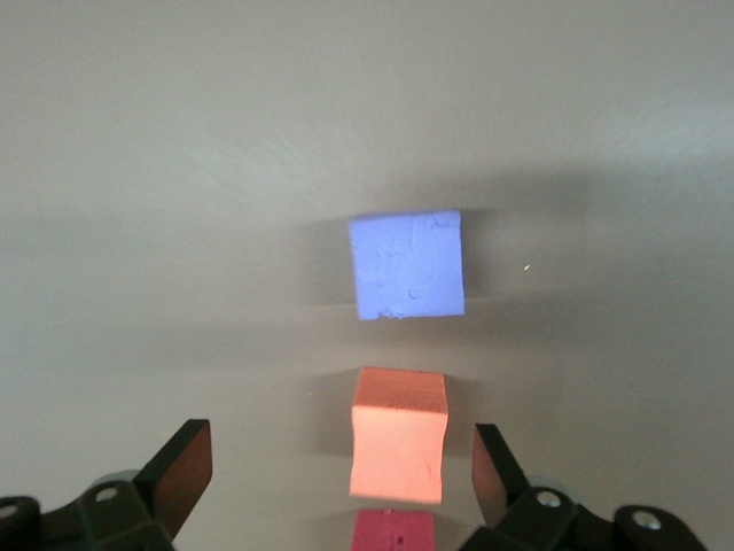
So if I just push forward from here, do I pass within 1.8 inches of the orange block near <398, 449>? Nope.
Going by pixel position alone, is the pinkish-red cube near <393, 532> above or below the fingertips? Below.
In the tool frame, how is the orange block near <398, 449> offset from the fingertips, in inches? right 1.1 / down 2.0 / forward 4.2
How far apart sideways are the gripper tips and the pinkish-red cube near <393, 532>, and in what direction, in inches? right 1.1
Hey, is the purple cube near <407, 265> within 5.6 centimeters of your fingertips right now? Nope.
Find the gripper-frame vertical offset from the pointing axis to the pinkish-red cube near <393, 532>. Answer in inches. down 5.5
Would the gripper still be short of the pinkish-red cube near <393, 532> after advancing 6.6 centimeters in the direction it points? Yep.
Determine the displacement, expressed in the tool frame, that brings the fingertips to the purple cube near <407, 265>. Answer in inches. right 1.2 / up 2.5 / forward 3.5
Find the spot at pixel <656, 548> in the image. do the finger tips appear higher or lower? Higher.
